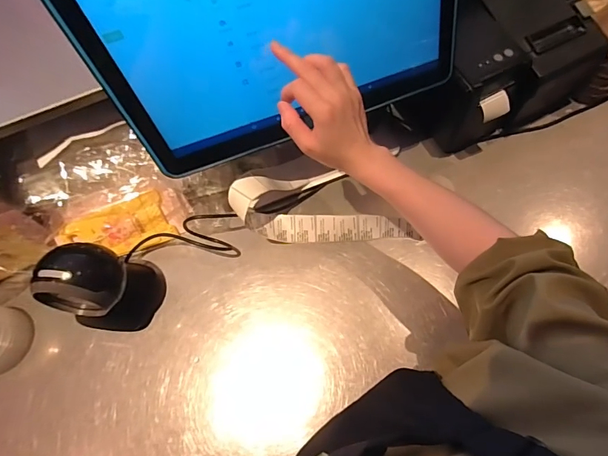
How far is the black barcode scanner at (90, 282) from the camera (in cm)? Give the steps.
Opposite edges: (35, 265), (159, 308)
Actual span ≈ 16.5 cm
Span in pixels = sqrt((159 - 35)^2 + (308 - 265)^2) = 131 px
Focal length ≈ 390 px
Distance = focal length * actual span / span in pixels = 390 * 16.5 / 131 = 49.1 cm
